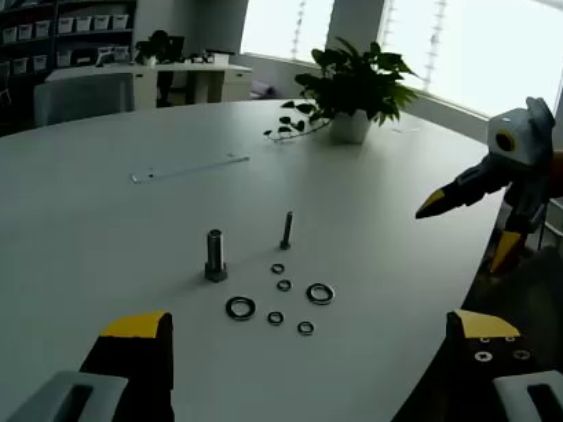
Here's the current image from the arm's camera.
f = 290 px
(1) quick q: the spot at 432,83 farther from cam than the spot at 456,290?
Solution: yes
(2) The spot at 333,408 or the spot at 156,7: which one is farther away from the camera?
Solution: spot at 156,7
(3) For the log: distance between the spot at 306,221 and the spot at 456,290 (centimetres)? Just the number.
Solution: 24.0
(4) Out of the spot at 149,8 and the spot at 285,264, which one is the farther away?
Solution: spot at 149,8
